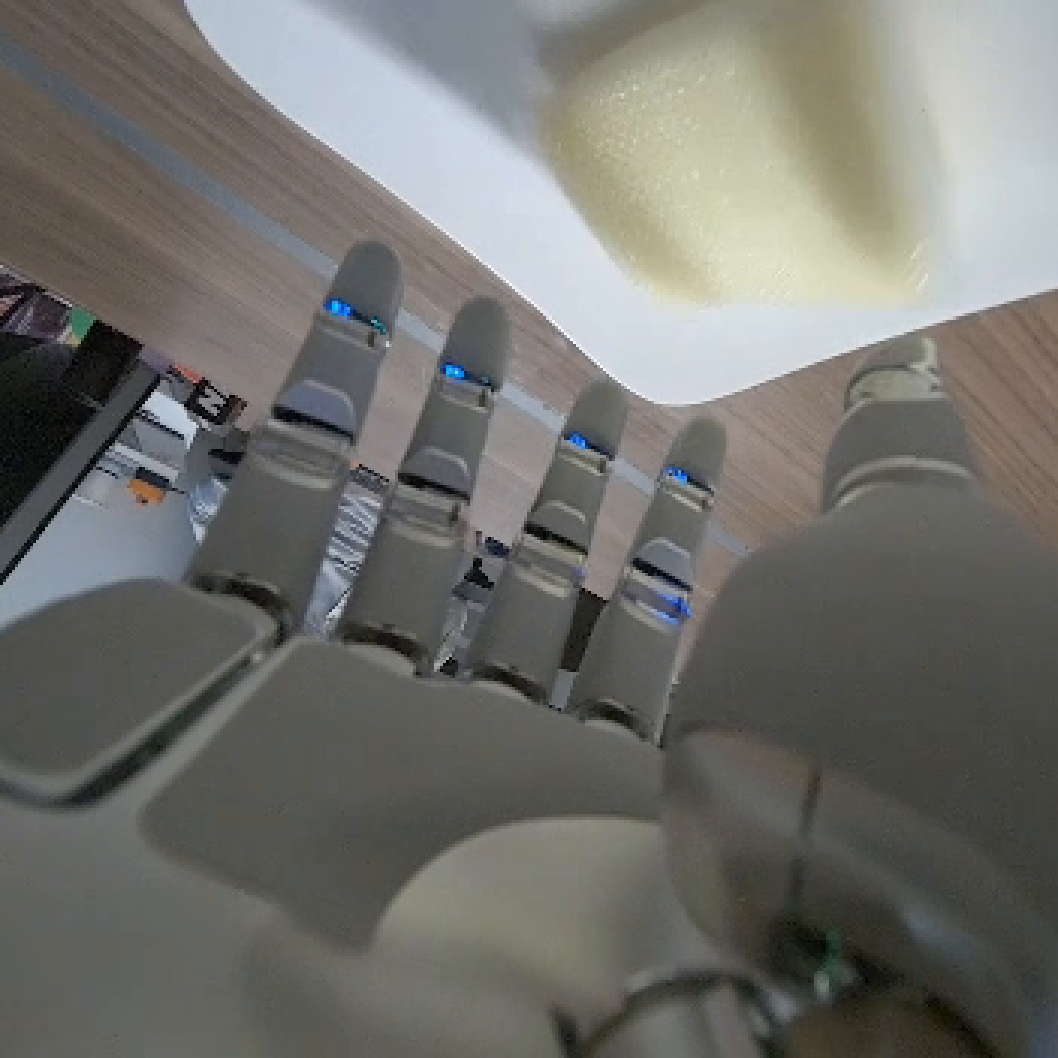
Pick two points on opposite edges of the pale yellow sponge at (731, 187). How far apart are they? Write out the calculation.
Physical size ~ 9.3 cm
Edge pixels: (604, 243), (922, 104)
Size in pixels = sqrt((922 - 604)**2 + (243 - 104)**2) = 347 px
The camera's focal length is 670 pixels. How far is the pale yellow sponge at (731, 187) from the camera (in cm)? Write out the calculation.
Distance = focal length * physical size / size in pixels = 670 * 9.3 / 347 = 18.0 cm
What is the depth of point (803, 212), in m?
0.176
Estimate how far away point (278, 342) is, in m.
0.396
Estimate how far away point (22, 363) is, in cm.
65.7
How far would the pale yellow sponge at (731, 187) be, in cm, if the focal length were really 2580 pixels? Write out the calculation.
Distance = focal length * physical size / size in pixels = 2580 * 9.3 / 347 = 69.1 cm
